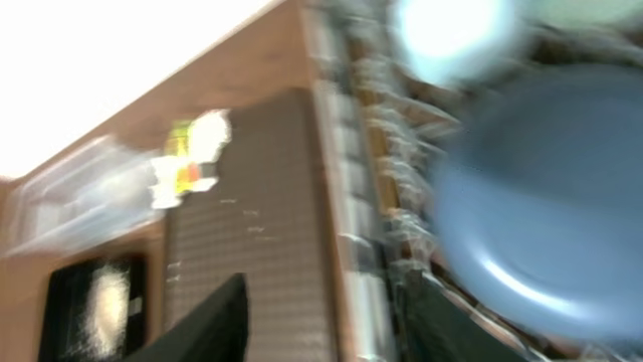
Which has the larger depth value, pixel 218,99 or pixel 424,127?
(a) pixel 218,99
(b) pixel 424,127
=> a
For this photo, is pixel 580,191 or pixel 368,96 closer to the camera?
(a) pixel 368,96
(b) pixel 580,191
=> b
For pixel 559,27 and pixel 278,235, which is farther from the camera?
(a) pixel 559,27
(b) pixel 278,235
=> b
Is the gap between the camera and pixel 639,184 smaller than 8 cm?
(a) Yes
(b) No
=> b
